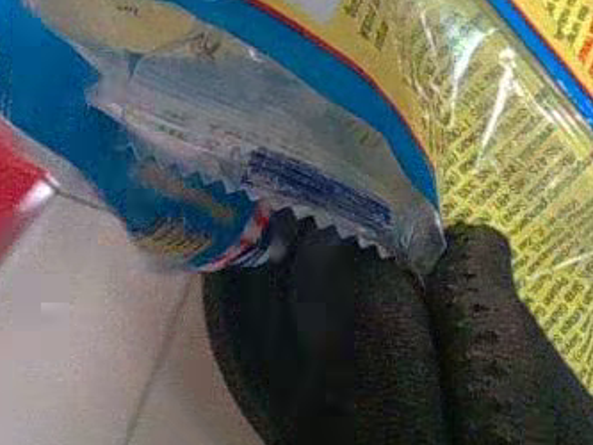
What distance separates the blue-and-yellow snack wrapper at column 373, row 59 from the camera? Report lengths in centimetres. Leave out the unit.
11.0
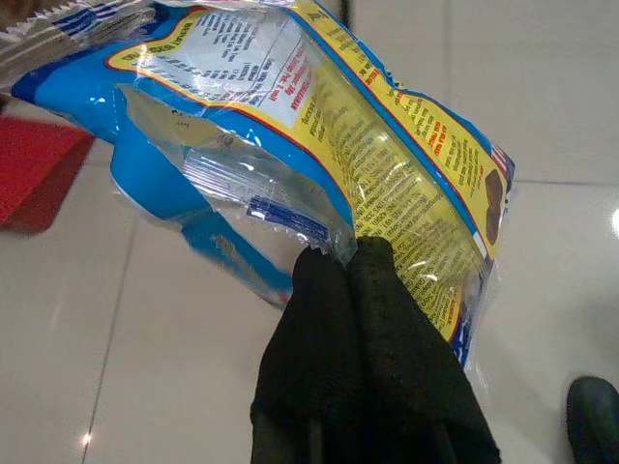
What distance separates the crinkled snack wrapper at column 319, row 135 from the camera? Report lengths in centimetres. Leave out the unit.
11.3
